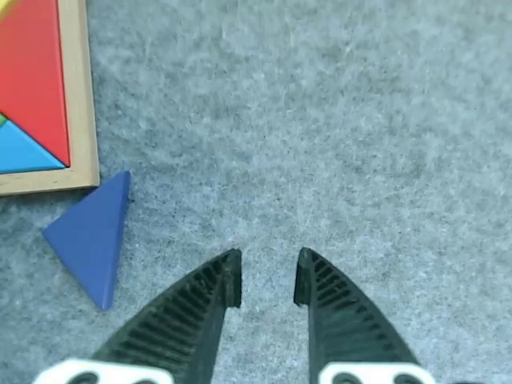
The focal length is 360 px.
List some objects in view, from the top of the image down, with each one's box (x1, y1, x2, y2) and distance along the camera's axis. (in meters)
- red triangle block: [0, 0, 70, 166], 0.167 m
- wooden puzzle tray: [0, 0, 99, 195], 0.166 m
- blue triangle block: [0, 121, 66, 174], 0.165 m
- blue triangle block: [43, 171, 130, 310], 0.164 m

